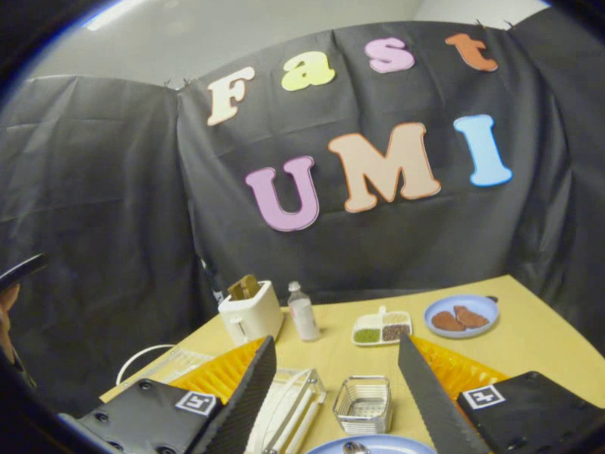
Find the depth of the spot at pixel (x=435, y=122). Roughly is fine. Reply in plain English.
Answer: 30 inches, roughly.
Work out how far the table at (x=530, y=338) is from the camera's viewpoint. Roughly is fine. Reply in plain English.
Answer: About 12 inches from the camera.
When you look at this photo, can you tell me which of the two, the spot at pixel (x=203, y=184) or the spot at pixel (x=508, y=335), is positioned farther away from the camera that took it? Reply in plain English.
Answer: I think the spot at pixel (x=203, y=184).
